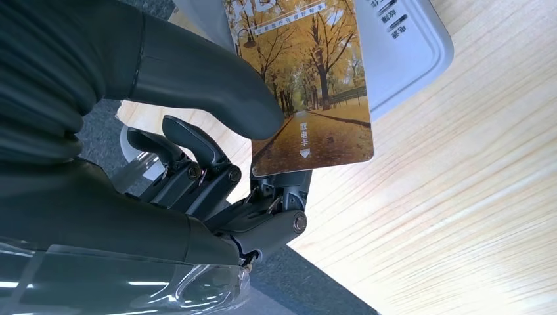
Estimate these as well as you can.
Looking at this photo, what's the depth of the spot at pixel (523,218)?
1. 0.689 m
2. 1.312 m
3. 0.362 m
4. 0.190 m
4
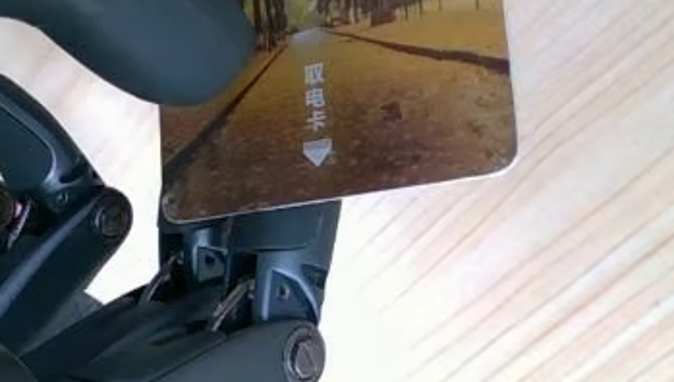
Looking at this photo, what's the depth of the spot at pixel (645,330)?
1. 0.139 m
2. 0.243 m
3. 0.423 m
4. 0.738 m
2
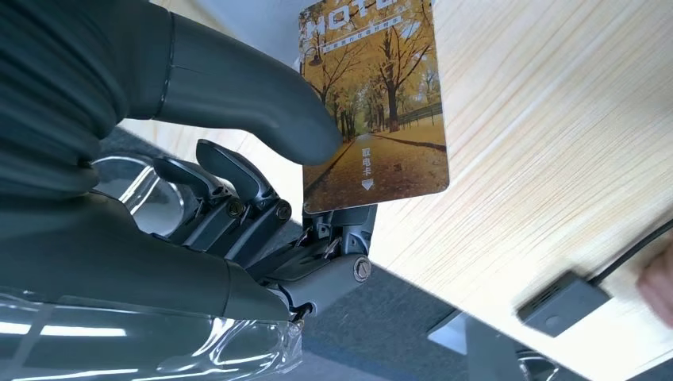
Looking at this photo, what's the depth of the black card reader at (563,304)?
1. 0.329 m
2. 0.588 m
1
